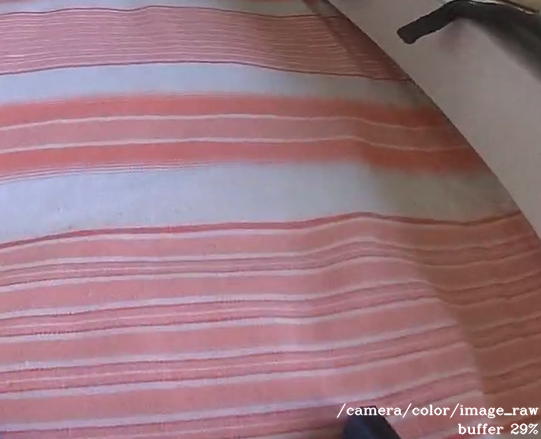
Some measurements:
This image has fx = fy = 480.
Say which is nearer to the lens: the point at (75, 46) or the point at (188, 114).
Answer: point at (188, 114)
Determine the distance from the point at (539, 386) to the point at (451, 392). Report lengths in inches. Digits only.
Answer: 1.4
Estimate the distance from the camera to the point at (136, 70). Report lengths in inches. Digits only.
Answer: 8.4
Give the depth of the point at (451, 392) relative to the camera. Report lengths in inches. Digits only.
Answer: 4.8
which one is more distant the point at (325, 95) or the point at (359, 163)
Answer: point at (325, 95)
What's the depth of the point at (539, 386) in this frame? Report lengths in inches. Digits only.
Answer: 5.1
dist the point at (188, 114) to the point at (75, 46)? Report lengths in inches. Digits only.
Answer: 3.5
